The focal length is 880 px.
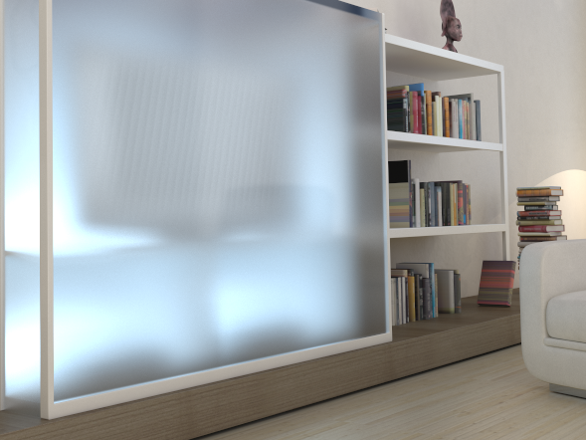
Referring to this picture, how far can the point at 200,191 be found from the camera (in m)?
2.89

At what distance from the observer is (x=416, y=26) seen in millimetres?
5200

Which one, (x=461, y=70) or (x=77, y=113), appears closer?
(x=77, y=113)

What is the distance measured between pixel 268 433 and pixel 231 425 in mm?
132

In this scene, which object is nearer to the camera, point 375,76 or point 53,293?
point 53,293

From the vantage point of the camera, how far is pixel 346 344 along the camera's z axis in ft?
11.4

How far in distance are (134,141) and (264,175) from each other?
1.92 feet

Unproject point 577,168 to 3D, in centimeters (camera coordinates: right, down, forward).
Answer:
(232, -42, 706)

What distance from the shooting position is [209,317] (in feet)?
9.58

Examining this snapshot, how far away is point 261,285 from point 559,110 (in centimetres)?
444

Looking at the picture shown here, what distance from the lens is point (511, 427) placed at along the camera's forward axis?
2.86 m

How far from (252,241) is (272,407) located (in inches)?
22.8

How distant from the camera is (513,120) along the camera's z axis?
6.18 meters

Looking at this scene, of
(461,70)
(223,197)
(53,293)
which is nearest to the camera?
(53,293)

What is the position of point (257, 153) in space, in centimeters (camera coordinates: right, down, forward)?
(-12, -23, 310)

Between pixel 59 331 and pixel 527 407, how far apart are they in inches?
65.1

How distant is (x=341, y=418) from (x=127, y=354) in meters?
0.82

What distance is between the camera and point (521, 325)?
3.48 metres

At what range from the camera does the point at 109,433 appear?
2576 mm

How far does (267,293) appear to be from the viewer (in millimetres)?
3136

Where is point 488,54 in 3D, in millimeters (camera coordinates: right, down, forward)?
(1338, -1131, 5910)

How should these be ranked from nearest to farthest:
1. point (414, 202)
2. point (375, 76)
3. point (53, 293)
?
point (53, 293) → point (375, 76) → point (414, 202)

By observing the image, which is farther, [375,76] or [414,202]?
[414,202]
